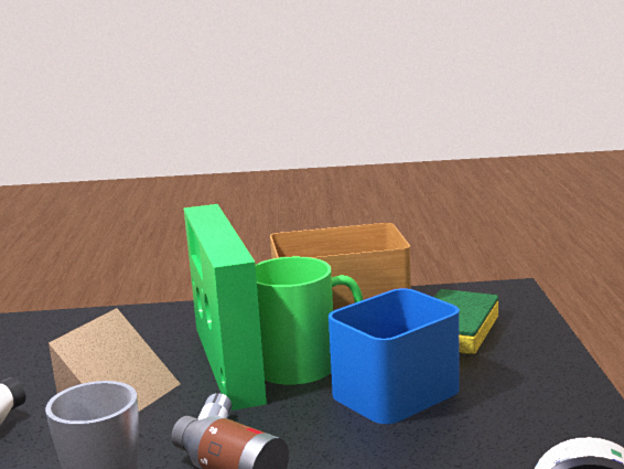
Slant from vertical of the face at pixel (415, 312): 0°
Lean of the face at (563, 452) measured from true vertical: 61°
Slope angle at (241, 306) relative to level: 90°
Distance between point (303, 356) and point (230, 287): 128 mm
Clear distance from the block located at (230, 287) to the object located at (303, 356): 4 mm
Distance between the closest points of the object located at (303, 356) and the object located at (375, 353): 32 mm
